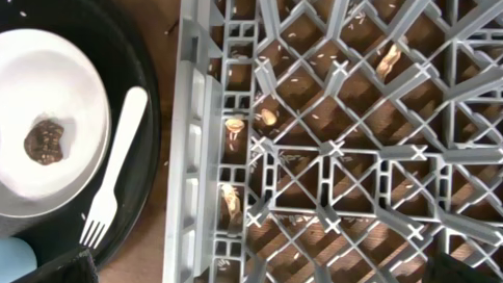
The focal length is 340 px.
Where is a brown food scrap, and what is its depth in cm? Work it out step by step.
Location: (42, 140)
Edges: (43, 121), (43, 164)
Size in the image = 164 - 121 = 43 px
True size ≈ 4.4 cm
Depth = focal length · true size / size in the image = 340 · 4.4 / 43 = 34.8 cm
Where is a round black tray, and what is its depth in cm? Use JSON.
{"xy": [57, 4], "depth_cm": 35.5}
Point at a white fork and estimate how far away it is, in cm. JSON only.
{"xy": [104, 203], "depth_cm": 32.9}
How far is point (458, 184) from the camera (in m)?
0.293
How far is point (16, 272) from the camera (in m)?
0.307
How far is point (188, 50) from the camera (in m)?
0.241
